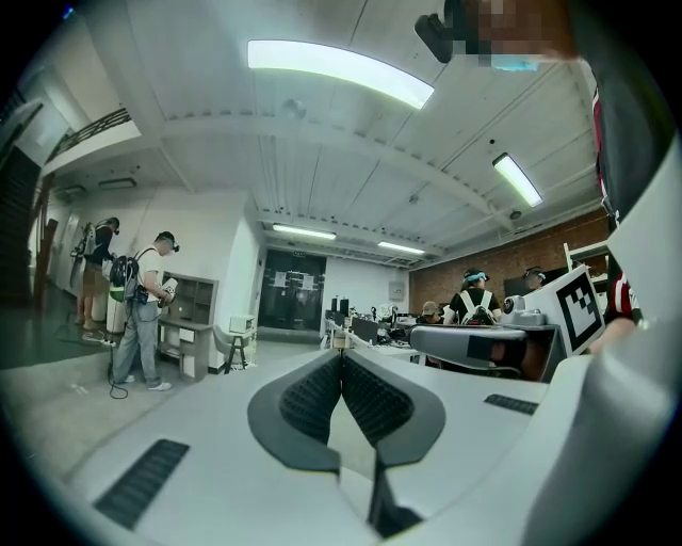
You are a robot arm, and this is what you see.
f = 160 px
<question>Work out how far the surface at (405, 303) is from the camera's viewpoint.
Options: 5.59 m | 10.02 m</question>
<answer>5.59 m</answer>
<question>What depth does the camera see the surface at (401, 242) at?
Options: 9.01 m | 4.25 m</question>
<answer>4.25 m</answer>
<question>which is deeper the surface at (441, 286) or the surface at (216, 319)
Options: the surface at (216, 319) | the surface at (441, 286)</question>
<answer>the surface at (441, 286)</answer>
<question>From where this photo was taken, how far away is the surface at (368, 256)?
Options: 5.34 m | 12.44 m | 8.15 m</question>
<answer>5.34 m</answer>
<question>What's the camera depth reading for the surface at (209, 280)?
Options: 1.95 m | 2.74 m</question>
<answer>1.95 m</answer>
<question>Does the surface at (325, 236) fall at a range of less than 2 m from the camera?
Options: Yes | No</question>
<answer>No</answer>
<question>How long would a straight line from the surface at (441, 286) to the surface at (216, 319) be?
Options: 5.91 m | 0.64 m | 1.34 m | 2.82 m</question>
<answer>5.91 m</answer>
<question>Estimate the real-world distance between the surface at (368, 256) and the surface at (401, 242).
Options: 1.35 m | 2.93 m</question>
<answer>1.35 m</answer>
